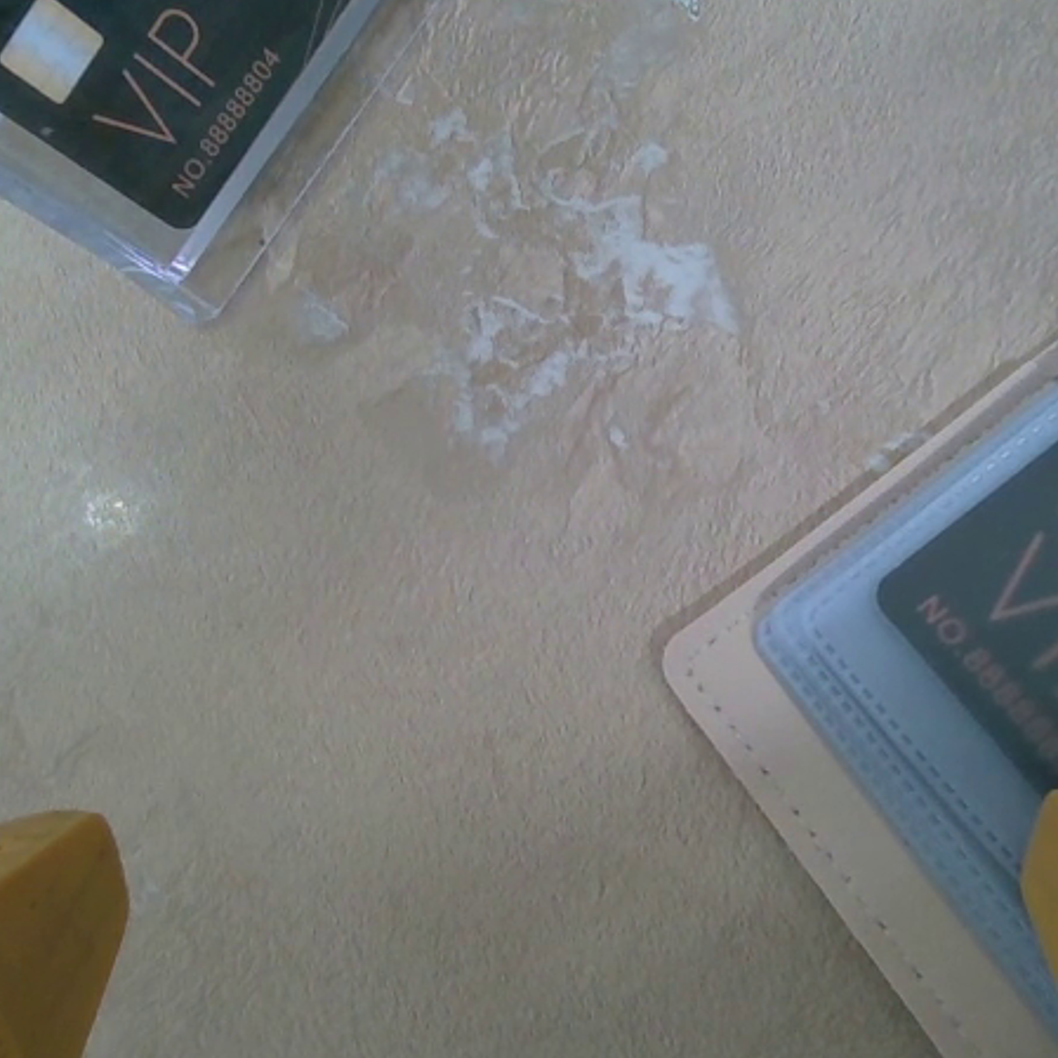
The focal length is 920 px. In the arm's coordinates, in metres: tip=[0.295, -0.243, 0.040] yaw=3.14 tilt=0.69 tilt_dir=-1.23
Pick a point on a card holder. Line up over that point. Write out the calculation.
Card holder: pixel (804, 771)
Going straight down, the gripper lands at: (617, 808)
Error right in the image ≈ 0.023 m
Error up in the image ≈ 0.006 m
Image right, in the arm's axes = (cos(yaw), sin(yaw)) = (cos(3.14), sin(3.14)) = (-1.000, 0.002)
Image up, in the arm's axes = (-sin(yaw), cos(yaw)) = (-0.002, -1.000)
Move = error right · image right + error up · image up = 0.023 · (-1.000, 0.002) + 0.006 · (-0.002, -1.000) = (-0.023, -0.006) m
New position = tip + move = (0.295, -0.243) + (-0.023, -0.006) = (0.272, -0.249) m
Distance to move = √((-0.023)² + (-0.006)²) = 0.024 m
Lined up already (within 0.02 m)? 0.024 ≥ 0.02, so no
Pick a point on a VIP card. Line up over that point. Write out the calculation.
VIP card: pixel (144, 67)
Going straight down, the gripper lands at: (617, 808)
Error right in the image ≈ -0.059 m
Error up in the image ≈ 0.098 m
Image right, in the arm's axes = (cos(yaw), sin(yaw)) = (cos(3.14), sin(3.14)) = (-1.000, 0.002)
Image up, in the arm's axes = (-sin(yaw), cos(yaw)) = (-0.002, -1.000)
Move = error right · image right + error up · image up = -0.059 · (-1.000, 0.002) + 0.098 · (-0.002, -1.000) = (0.059, -0.098) m
New position = tip + move = (0.295, -0.243) + (0.059, -0.098) = (0.354, -0.341) m
Distance to move = √(0.059² + (-0.098)²) = 0.114 m
Lined up already (within 0.02 m)? 0.114 ≥ 0.02, so no
